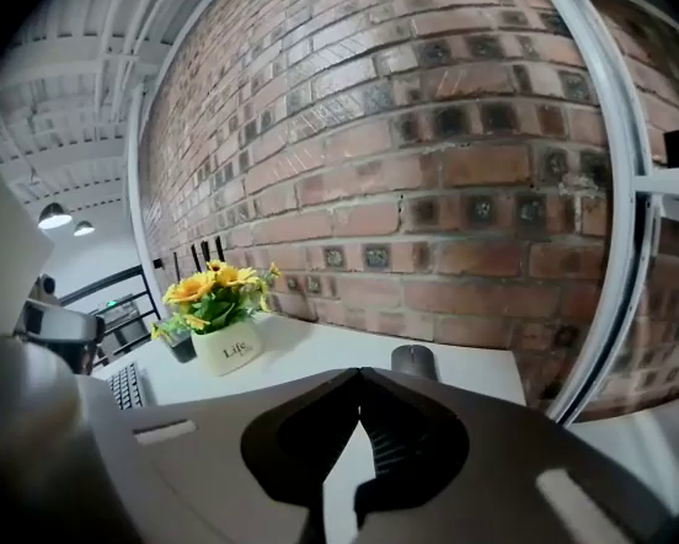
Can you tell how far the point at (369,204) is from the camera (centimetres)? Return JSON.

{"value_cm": 26.5}

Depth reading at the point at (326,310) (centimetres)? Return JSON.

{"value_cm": 37.7}

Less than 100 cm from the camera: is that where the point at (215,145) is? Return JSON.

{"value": true}

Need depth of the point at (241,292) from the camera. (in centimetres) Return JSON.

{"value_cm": 29.4}

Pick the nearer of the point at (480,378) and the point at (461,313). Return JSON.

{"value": "point at (480,378)"}

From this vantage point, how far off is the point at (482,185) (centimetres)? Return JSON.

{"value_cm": 17.6}

